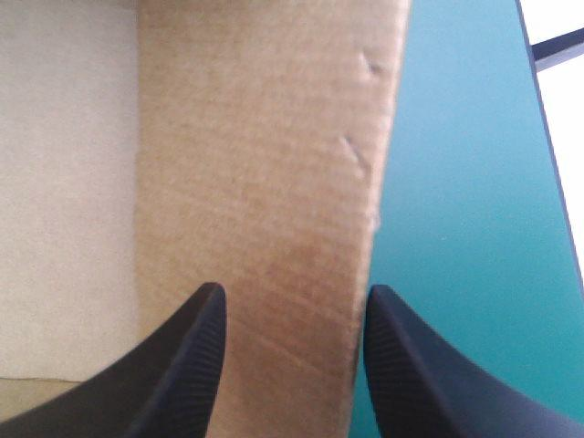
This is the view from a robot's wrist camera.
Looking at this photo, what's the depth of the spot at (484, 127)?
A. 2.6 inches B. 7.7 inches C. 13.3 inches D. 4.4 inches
B
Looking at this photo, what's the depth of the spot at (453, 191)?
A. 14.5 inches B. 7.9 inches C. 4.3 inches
B
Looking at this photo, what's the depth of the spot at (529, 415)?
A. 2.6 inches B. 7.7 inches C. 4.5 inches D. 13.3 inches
A
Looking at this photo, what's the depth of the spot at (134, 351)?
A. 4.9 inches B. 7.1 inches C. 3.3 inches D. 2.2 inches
C
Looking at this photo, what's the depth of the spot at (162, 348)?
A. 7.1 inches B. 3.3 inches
B
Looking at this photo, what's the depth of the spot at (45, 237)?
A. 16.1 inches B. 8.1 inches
B
